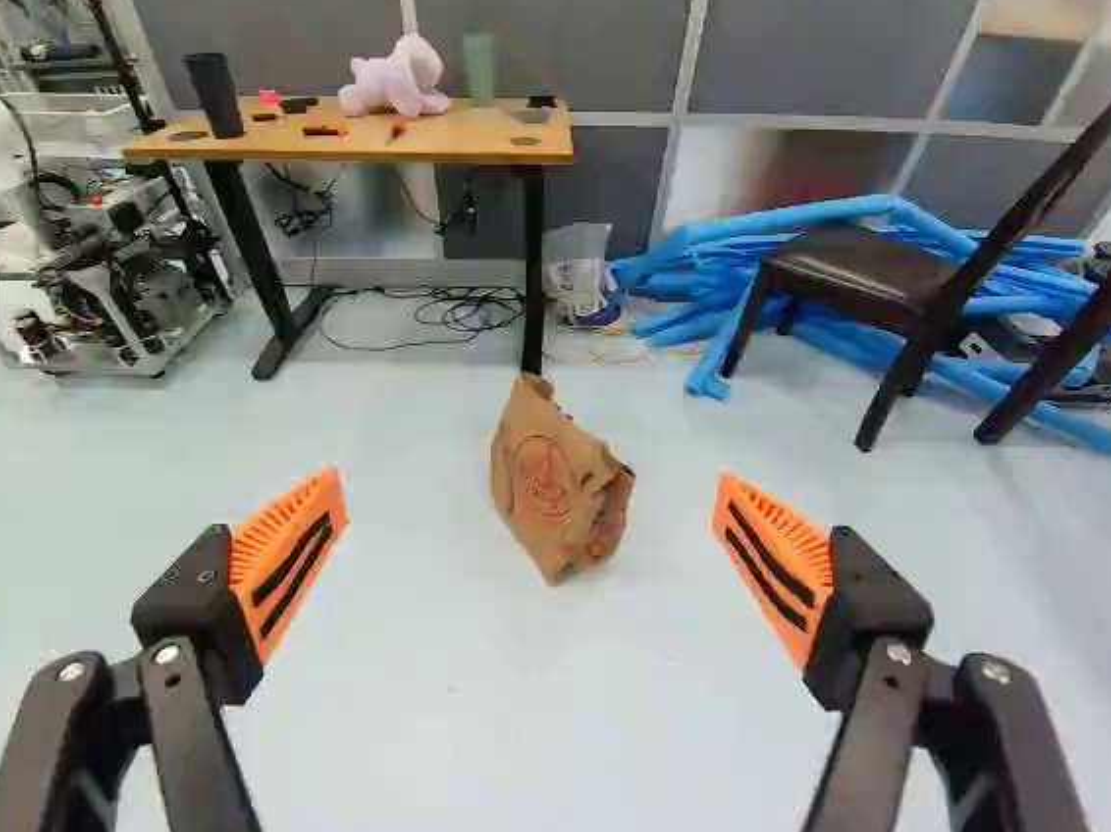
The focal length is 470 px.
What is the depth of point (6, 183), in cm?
115.8
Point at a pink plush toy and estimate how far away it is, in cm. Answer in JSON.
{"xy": [395, 77], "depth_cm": 120.4}
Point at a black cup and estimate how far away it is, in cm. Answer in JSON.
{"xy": [216, 93], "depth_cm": 107.9}
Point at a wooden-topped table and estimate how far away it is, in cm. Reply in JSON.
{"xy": [356, 142], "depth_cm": 110.8}
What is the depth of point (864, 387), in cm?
152.5
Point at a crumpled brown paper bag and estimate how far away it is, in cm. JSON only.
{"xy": [554, 485], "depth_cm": 99.8}
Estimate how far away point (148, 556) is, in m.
1.07
